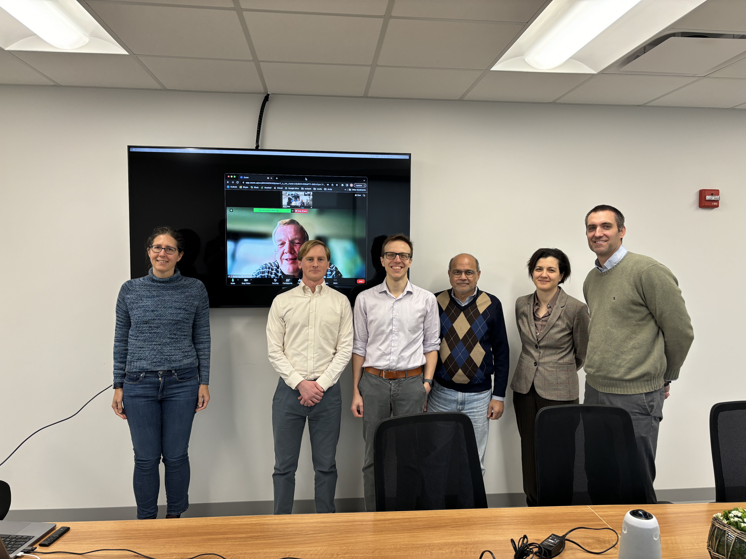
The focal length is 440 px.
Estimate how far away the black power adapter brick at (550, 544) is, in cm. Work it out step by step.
Edge pixels: (539, 544), (565, 544)
True size across the line of sight ≈ 7.3 cm
Size in the image = 565 − 539 = 26 px
Depth = focal length × true size ÷ size in the image = 440 × 7.3 ÷ 26 = 123.5 cm
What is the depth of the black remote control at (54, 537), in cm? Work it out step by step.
Edge pixels: (41, 546), (67, 526)
True size across the line of sight ≈ 9.5 cm
Size in the image = √((67 − 41)² + (546 − 526)²) = 33 px
Depth = focal length × true size ÷ size in the image = 440 × 9.5 ÷ 33 = 126.7 cm
